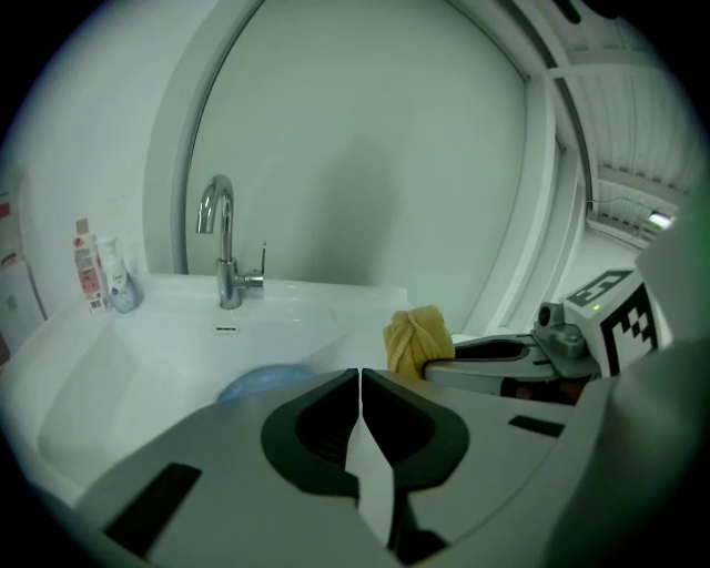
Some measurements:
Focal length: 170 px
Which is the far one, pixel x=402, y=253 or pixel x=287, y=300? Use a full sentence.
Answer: Comparing pixel x=402, y=253 with pixel x=287, y=300, the object at greater depth is pixel x=402, y=253.
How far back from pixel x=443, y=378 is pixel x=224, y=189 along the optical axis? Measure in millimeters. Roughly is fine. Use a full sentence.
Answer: The depth of pixel x=224, y=189 exceeds that of pixel x=443, y=378 by 70 mm.
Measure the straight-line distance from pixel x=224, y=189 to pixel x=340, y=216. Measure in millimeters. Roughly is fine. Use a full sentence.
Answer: distance from pixel x=224, y=189 to pixel x=340, y=216 is roughly 352 mm
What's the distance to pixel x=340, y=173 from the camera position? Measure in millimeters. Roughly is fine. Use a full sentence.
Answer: The camera is separated from pixel x=340, y=173 by 451 mm.
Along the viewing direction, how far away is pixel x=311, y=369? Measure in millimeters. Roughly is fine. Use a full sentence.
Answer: The distance from the camera to pixel x=311, y=369 is 378 mm.
